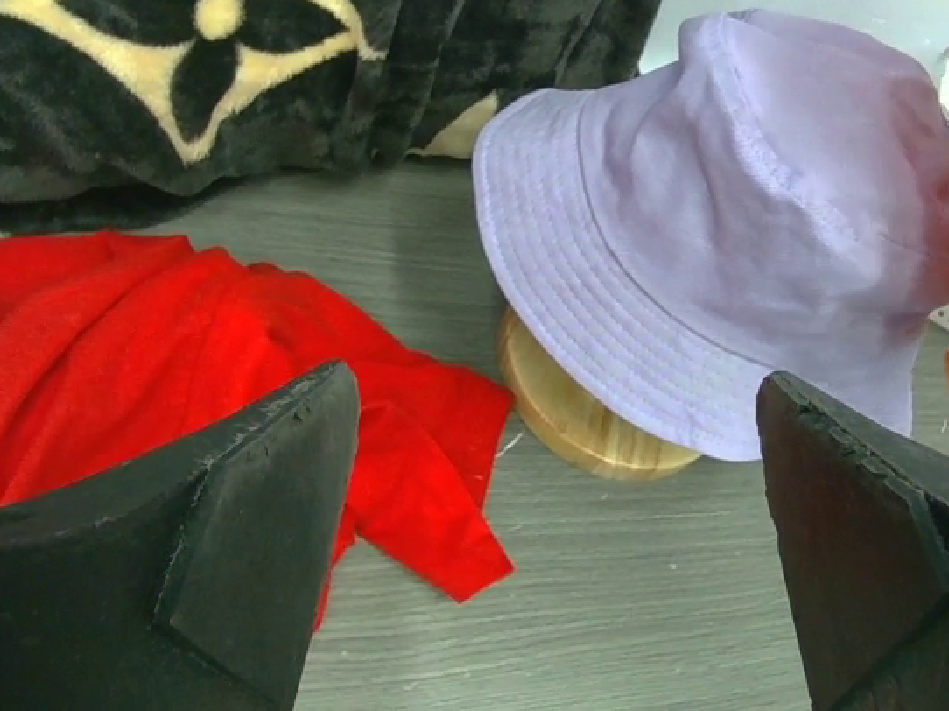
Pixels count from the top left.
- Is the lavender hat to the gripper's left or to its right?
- Right.
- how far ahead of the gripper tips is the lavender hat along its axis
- Approximately 4.6 inches.
